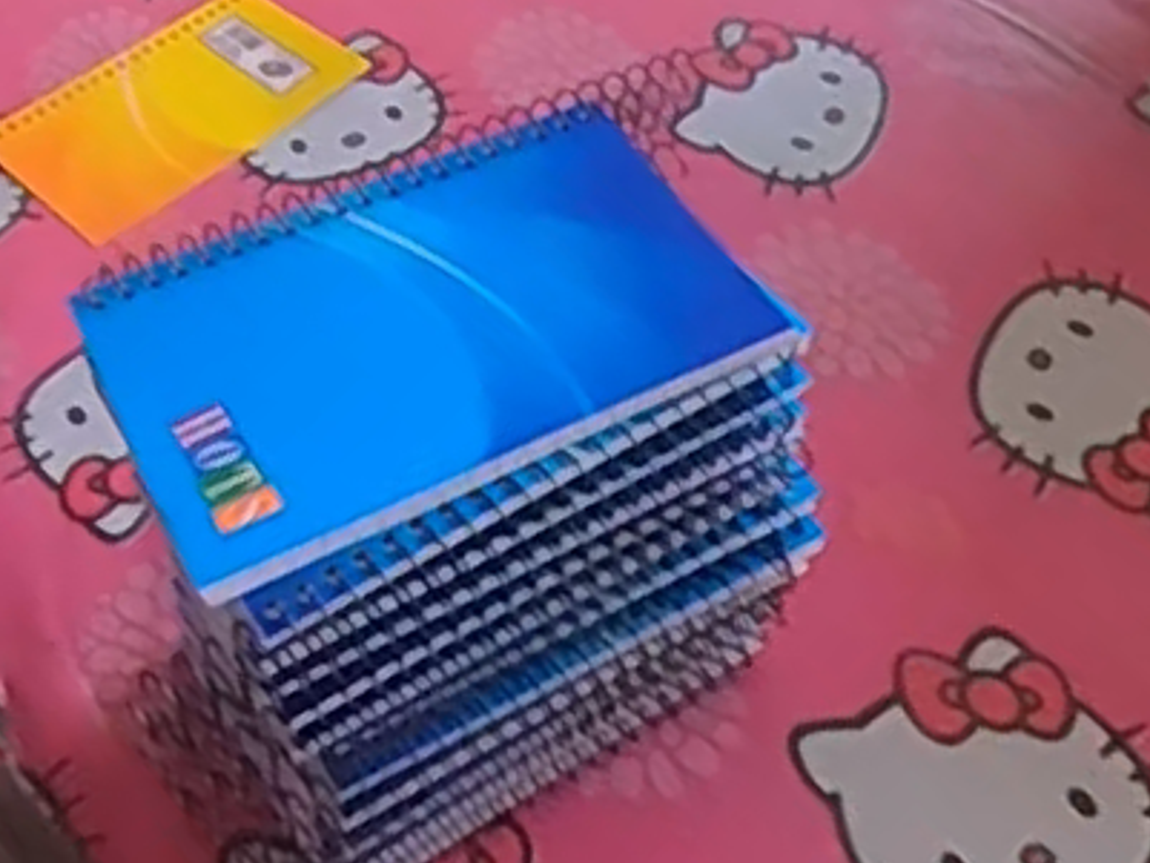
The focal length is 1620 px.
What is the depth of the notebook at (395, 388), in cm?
34.0
